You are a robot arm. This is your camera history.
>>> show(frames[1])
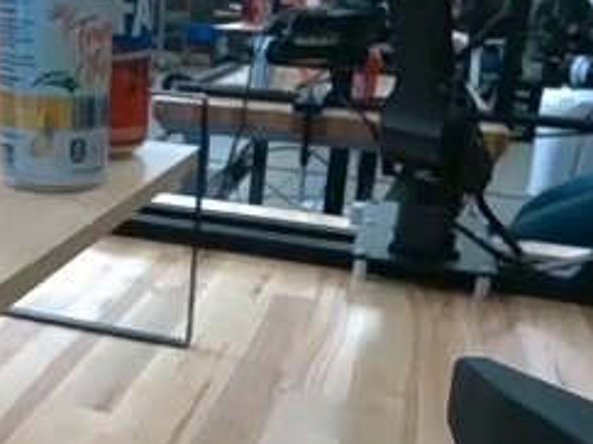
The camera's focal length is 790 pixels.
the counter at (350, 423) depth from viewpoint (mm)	495
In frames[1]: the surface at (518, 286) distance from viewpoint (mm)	761
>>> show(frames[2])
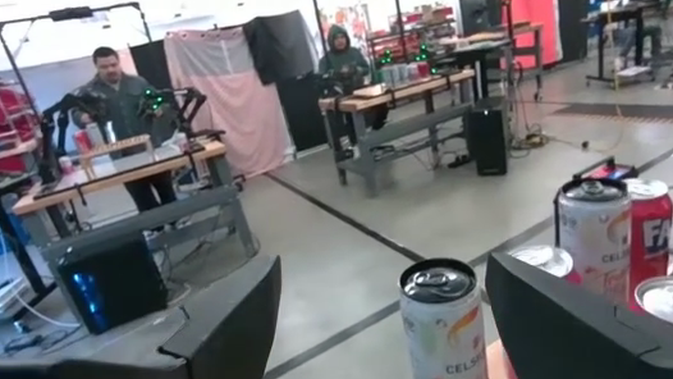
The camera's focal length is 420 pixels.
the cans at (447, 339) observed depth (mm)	268
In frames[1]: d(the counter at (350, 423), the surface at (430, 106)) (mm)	305
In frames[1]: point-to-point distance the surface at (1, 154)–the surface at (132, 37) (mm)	113
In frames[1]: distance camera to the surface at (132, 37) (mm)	447
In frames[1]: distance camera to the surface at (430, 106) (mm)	692
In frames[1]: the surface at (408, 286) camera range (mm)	746
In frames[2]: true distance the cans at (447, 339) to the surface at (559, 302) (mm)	212
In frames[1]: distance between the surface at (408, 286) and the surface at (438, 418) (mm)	239
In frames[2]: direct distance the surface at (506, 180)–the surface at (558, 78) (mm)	3258
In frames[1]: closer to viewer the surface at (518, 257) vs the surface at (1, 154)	surface at (1, 154)
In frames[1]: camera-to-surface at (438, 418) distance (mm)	517
